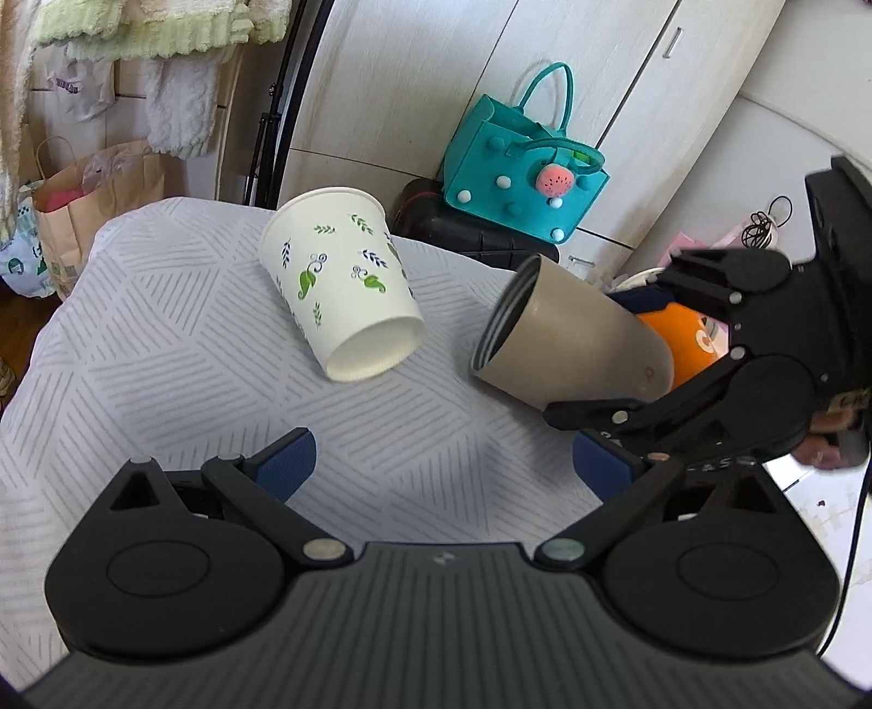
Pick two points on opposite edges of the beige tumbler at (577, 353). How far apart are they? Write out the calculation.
True span ≈ 6.8 cm
Edge pixels: (545, 406), (611, 299)
Apparent span = √((611 - 545)² + (406 - 299)²) = 126 px
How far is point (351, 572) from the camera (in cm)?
5.3
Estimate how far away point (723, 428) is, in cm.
12.8
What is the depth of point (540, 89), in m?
0.76
